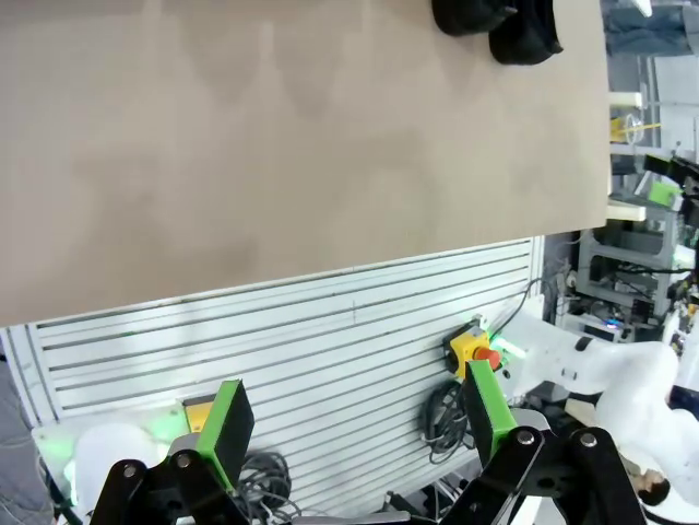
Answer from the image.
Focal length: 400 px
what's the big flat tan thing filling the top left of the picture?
it looks like a flat tan board or tabletop.
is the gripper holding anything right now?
no, its fingers are open with nothing held between them.
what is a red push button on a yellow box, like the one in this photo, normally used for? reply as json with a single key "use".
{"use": "stopping a machine quickly in an emergency"}
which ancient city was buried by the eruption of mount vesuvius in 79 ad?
pompeii
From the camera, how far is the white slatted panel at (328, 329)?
About 24.4in
